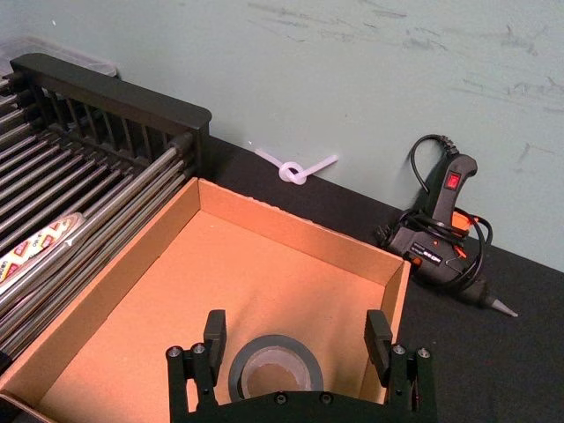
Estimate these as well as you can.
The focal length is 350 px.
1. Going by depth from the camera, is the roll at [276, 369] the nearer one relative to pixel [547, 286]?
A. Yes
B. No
A
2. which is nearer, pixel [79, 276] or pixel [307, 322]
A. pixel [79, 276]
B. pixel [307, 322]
A
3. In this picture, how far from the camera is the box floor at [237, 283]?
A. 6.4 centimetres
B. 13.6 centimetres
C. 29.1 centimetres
C
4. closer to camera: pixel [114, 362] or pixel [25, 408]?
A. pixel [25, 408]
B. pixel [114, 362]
A
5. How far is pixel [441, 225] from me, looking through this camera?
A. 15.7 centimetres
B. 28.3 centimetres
B
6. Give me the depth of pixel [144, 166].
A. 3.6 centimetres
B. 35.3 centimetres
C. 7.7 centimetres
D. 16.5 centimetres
B
